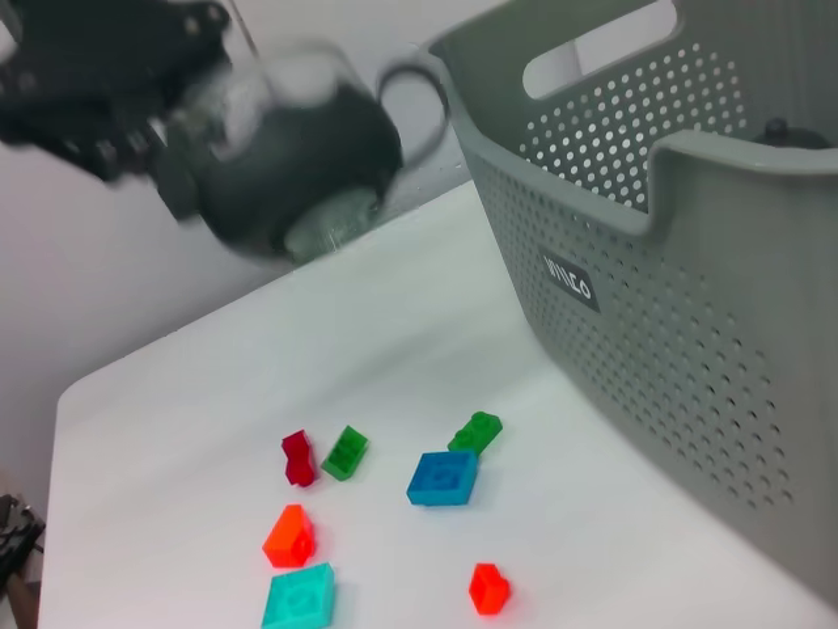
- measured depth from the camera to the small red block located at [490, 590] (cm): 35.1
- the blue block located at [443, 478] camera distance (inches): 16.7
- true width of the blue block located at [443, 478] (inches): 1.3
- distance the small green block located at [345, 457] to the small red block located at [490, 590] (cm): 15.2
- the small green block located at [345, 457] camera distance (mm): 477
